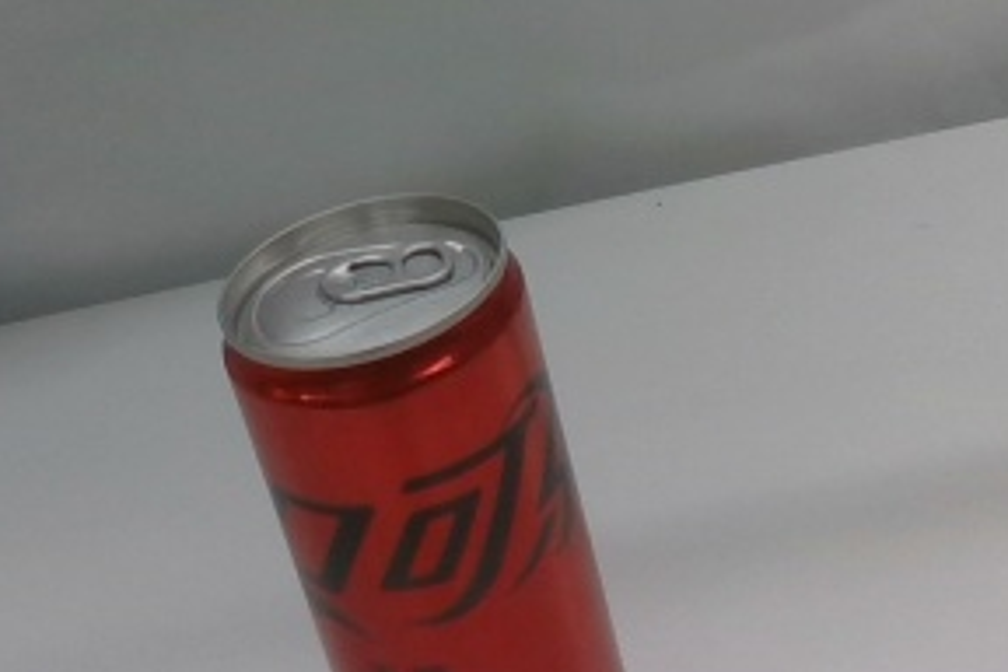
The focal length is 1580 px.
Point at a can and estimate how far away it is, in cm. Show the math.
Location: (379, 341)
Endpoints: (279, 515), (560, 444)
Apparent size = √((560 − 279)² + (515 − 444)²) = 290 px
Physical size ≈ 5.1 cm
Depth = focal length × physical size / apparent size = 1580 × 5.1 / 290 = 27.8 cm
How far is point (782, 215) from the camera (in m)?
0.561
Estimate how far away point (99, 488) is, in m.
0.513
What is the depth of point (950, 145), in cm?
58.2
